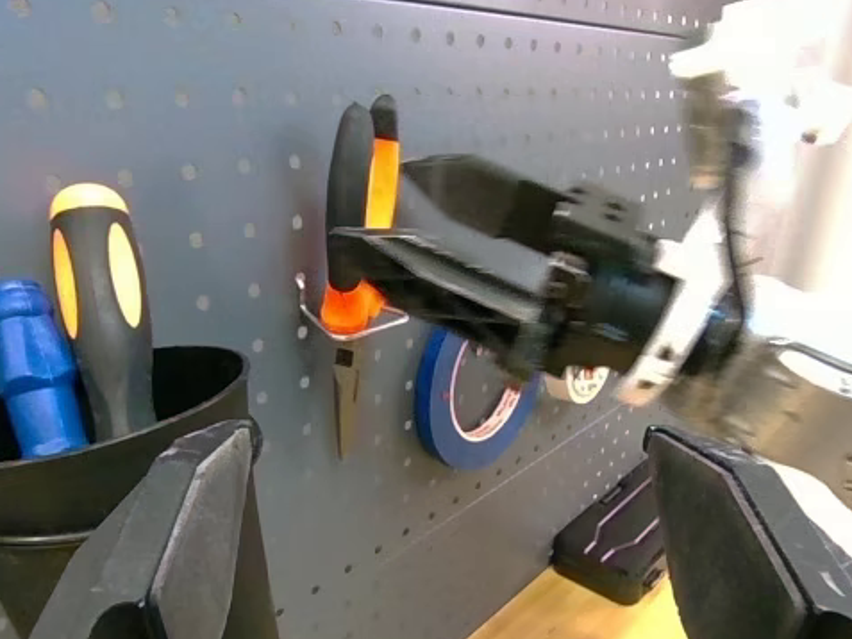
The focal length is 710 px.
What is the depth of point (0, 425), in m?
0.196
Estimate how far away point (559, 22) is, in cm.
39.8
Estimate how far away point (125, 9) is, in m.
0.221
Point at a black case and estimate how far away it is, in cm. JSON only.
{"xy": [608, 550], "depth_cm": 58.3}
